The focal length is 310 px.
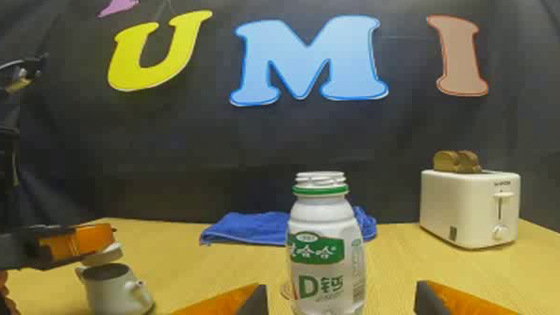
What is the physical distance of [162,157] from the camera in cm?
75.1

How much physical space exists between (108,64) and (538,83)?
1.173 metres

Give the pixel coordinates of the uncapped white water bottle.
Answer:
(325, 261)

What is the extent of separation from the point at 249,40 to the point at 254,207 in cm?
44.9

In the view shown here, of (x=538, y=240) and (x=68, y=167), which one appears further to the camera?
(x=68, y=167)

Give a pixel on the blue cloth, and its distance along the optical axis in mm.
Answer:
(246, 226), 592 mm

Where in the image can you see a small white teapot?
(116, 292)

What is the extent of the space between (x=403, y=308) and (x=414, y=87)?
1.799ft

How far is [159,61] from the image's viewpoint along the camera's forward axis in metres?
0.753

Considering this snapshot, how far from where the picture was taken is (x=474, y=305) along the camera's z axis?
0.309 ft

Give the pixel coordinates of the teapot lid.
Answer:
[99, 259]

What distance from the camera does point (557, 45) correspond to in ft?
1.873

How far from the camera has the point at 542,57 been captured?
1.911 feet

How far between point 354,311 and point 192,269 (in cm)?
29.5

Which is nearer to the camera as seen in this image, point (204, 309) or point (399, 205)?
point (204, 309)

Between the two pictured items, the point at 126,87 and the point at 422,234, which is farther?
the point at 126,87

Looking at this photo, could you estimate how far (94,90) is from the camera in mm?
757

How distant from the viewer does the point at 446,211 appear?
47.1 centimetres

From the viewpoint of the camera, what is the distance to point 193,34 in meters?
0.736

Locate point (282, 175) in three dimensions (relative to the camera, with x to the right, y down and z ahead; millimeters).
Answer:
(5, 45, 693)

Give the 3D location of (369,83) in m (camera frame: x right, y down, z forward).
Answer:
(0.190, -0.192, 0.654)
